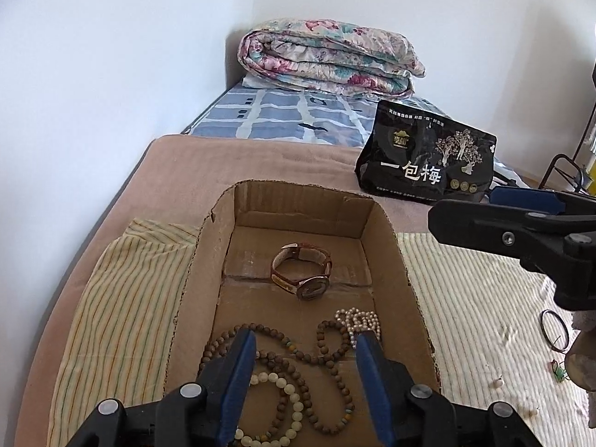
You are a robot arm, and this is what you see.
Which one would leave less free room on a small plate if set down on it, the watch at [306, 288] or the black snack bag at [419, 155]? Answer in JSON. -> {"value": "the black snack bag"}
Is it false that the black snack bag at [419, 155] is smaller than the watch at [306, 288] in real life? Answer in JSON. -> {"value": "yes"}
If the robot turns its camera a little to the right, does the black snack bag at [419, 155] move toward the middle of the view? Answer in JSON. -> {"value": "yes"}
